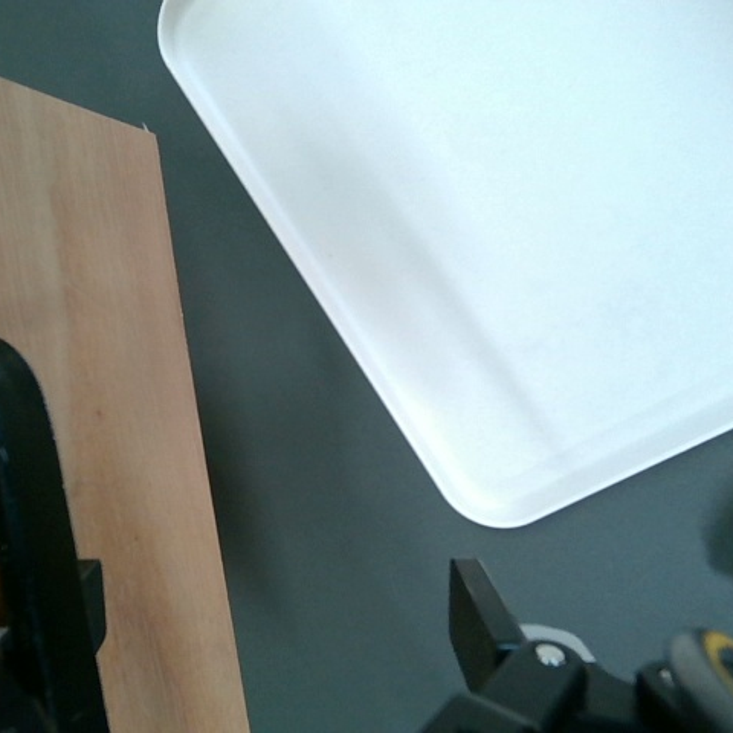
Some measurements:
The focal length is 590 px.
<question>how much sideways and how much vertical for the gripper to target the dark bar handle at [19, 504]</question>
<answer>0.043m to the left; 0.034m up</answer>
